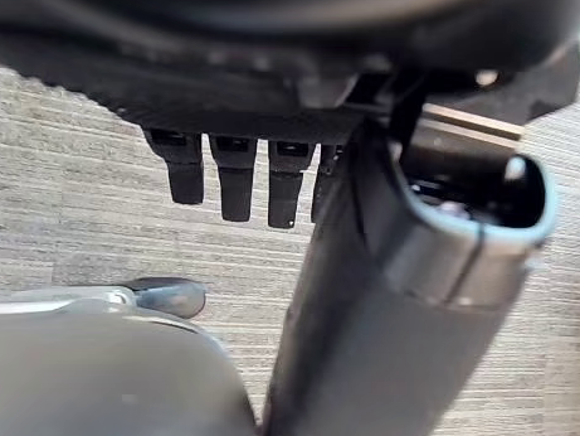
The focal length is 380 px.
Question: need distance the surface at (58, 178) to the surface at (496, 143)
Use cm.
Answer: 66

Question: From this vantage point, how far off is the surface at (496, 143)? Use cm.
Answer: 7

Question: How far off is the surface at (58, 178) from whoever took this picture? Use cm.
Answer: 60

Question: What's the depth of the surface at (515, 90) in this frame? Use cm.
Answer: 6

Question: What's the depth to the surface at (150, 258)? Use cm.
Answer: 61

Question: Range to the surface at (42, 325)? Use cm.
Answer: 21

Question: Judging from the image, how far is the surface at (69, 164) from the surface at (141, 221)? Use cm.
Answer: 13

